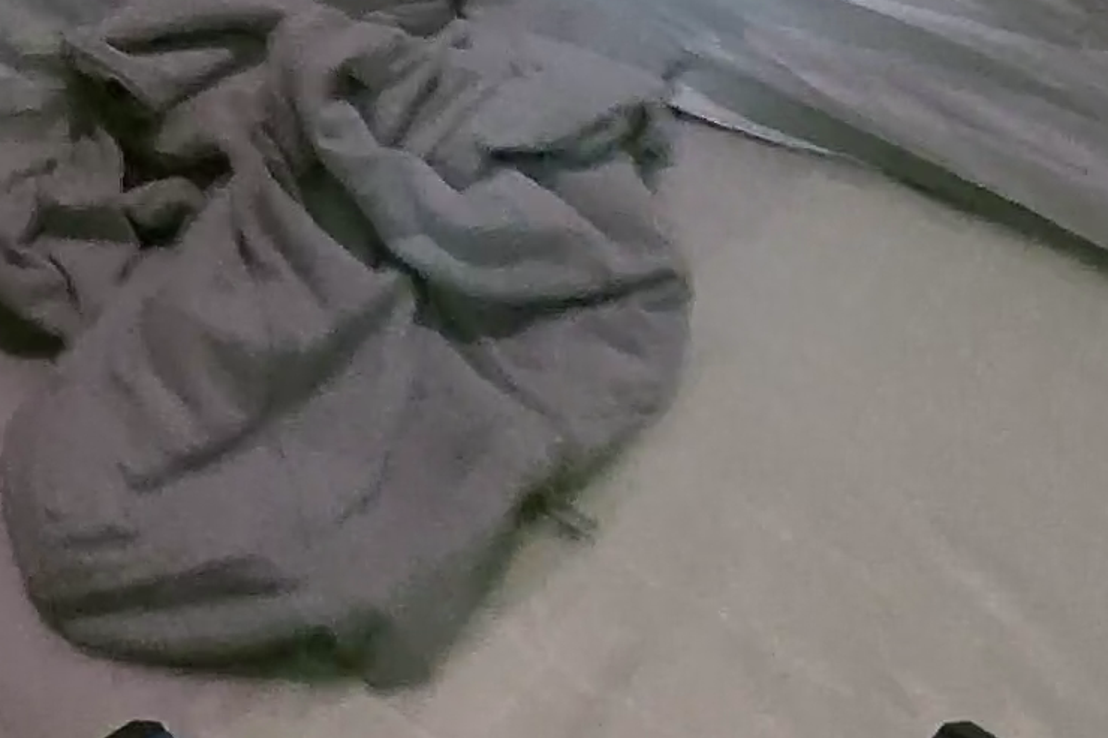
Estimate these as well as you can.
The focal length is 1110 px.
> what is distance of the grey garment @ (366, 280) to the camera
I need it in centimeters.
The grey garment @ (366, 280) sits about 40.8 cm away.
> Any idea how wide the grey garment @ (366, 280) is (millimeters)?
It's about 264 mm across.
